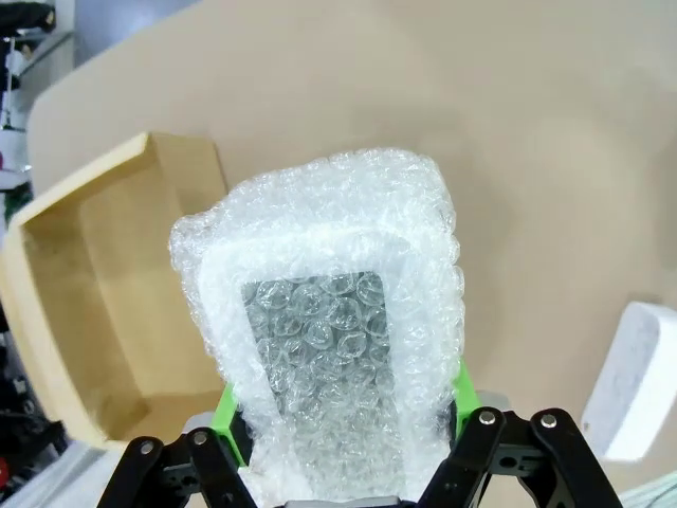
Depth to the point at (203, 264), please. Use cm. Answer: 9.9 centimeters
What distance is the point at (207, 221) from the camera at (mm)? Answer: 105 millimeters
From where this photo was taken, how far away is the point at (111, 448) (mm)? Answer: 292 millimeters
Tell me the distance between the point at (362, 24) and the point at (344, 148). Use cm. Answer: 10.4 centimeters
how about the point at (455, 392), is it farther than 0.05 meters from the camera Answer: Yes
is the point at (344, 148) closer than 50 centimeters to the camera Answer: Yes
